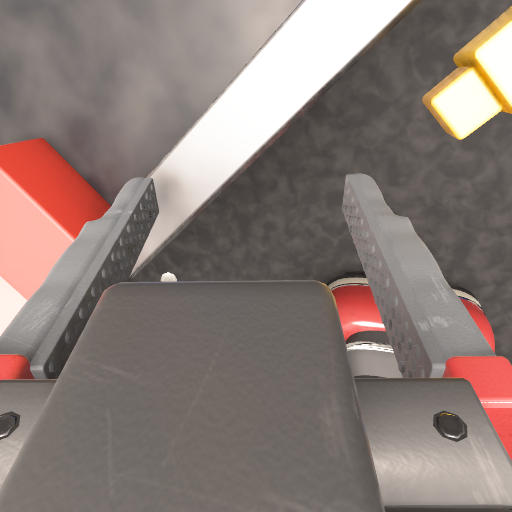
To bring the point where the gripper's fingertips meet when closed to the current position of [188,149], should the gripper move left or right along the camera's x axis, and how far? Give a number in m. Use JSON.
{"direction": "left", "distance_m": 0.029}

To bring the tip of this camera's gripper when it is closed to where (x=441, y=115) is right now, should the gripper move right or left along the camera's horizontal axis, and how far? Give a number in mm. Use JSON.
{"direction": "right", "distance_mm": 72}

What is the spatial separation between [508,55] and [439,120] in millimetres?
31

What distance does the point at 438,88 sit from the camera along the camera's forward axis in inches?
5.79

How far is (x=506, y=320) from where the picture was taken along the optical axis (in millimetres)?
1116

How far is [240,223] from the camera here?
3.872ft

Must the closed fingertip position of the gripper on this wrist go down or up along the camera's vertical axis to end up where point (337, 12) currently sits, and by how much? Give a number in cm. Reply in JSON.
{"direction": "up", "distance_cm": 6.5}

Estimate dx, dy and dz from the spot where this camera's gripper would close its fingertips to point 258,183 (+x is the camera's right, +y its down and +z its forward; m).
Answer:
(0.010, -0.184, 0.948)

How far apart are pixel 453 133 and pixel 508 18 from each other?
1.52 inches

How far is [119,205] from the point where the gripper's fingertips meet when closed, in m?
0.055

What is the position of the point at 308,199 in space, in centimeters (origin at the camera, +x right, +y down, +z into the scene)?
(15.1, -16.2, 110.1)

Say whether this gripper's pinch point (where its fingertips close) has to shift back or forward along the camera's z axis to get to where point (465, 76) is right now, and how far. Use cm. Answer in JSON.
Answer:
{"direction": "back", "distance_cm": 3.0}

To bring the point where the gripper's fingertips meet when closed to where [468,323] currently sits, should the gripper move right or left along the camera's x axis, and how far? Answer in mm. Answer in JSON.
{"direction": "right", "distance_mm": 51}

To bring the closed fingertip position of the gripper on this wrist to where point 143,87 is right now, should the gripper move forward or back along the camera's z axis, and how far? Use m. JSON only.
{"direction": "forward", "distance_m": 0.037}

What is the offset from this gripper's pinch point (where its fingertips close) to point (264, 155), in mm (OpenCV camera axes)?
(27, -256, 911)

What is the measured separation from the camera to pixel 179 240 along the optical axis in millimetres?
1255

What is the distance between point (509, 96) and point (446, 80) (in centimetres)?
2.5

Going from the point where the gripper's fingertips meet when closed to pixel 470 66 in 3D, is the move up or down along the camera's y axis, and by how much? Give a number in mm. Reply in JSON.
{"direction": "up", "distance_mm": 40}

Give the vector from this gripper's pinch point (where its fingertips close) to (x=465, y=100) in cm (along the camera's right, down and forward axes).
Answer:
(7.9, -2.9, -2.7)

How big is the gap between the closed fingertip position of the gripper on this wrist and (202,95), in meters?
0.069
